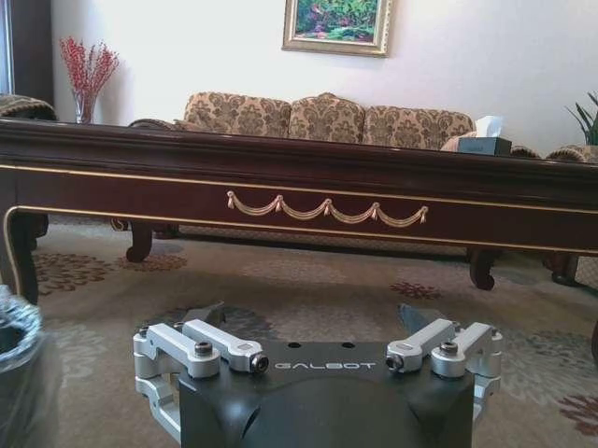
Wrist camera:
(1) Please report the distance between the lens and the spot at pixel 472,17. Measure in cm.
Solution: Approximately 266.3 centimetres.
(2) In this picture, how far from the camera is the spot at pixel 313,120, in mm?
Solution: Roughly 2532 millimetres from the viewpoint.
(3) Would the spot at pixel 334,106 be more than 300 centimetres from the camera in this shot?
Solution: no
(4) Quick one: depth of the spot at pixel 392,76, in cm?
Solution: Roughly 274.7 centimetres.
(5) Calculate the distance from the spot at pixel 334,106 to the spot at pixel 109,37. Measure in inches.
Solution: Roughly 71.4 inches in a straight line.
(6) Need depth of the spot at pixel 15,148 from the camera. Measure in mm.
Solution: Estimated at 808 millimetres.
